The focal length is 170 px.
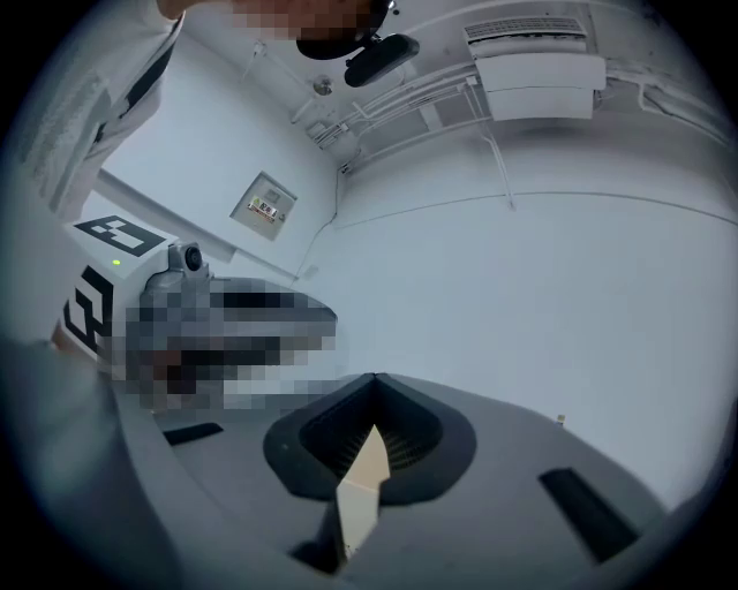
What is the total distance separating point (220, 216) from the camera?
1.09m

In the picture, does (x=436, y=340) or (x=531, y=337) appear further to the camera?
(x=436, y=340)

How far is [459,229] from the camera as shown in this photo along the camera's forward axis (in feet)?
3.04

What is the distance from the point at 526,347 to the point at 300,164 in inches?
95.14

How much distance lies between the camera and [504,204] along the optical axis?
0.79m

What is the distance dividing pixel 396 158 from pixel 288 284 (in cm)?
175.1

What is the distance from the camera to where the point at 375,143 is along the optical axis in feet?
5.19

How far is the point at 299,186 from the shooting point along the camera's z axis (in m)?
1.62

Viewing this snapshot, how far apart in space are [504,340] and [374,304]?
733 mm

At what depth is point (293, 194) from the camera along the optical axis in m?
1.58

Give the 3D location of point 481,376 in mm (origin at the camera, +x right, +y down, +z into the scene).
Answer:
(465, 354, 621)

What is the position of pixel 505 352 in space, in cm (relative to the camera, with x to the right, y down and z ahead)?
(56.0, 24.8, 59.9)

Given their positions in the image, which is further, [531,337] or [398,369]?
[398,369]

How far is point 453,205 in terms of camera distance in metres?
1.00

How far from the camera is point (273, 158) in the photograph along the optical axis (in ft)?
4.47

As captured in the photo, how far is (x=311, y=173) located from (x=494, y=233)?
1944 mm

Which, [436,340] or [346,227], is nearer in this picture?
[436,340]

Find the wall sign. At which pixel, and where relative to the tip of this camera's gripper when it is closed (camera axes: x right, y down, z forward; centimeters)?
(266, 206), offset (-97.1, -85.9, 128.7)
